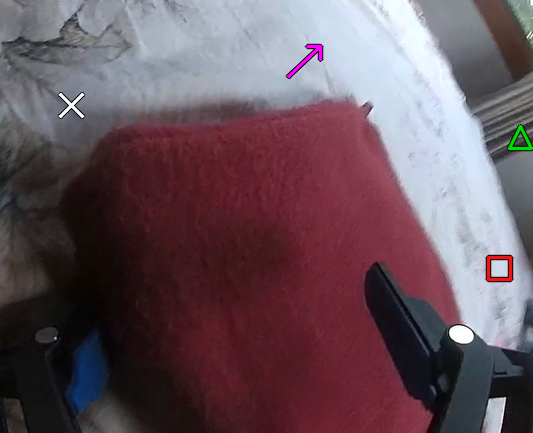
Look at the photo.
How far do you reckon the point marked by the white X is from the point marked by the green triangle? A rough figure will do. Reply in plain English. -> Straight-line distance, the point marked by the white X to the point marked by the green triangle: 71 inches.
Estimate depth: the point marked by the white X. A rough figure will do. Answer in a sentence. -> In this image, the depth of the point marked by the white X is roughly 3 inches.
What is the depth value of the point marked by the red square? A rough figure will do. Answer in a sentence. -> The distance from the camera to the point marked by the red square is 24 inches.
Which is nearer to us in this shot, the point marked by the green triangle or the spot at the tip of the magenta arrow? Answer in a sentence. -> Between the point marked by the green triangle and the spot at the tip of the magenta arrow, the one closer to the camera is the spot at the tip of the magenta arrow.
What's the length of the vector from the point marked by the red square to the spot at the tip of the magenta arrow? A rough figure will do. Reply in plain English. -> Straight-line distance, the point marked by the red square to the spot at the tip of the magenta arrow: 26 inches.
